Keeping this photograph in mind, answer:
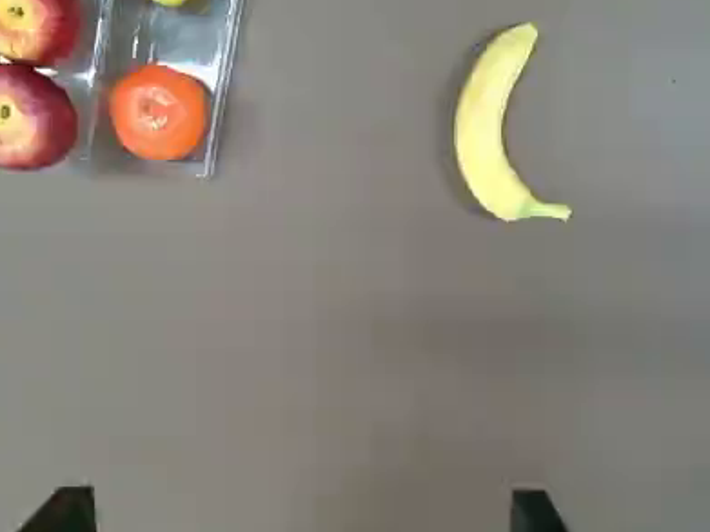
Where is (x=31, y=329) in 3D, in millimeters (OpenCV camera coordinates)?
(-301, 59, 650)

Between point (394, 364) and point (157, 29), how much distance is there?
36.5 centimetres

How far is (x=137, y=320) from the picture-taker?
651mm

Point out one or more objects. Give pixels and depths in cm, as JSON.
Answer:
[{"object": "banana", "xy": [498, 126], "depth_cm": 61.1}]

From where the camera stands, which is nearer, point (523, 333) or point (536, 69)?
point (536, 69)

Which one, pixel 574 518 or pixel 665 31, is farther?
pixel 574 518

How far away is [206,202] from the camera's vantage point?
0.633m

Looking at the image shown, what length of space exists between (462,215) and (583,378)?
0.651ft

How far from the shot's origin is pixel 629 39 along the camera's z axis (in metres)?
0.619

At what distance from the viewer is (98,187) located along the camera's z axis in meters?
0.628

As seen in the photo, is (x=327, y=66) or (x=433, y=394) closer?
(x=327, y=66)

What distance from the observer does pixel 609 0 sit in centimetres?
61.3

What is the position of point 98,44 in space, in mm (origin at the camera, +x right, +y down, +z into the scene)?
(-194, -168, 531)

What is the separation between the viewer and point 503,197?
0.619 meters

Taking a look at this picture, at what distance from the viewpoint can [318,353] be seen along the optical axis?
66.2 centimetres

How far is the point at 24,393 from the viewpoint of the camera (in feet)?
2.168

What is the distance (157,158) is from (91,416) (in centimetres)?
26.8

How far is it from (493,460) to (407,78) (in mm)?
371
